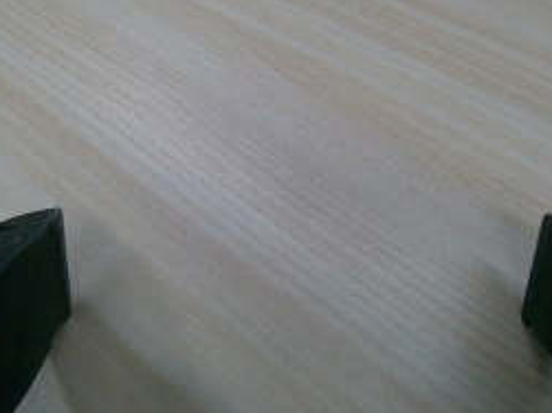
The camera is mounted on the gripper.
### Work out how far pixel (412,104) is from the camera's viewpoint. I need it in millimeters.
124 mm

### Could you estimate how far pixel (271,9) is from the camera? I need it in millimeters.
137 mm

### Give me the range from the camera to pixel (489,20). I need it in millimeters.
138 mm

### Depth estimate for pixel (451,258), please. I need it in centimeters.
10.7 cm

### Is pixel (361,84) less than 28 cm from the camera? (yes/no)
yes

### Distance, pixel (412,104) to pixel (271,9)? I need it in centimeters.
4.9 cm

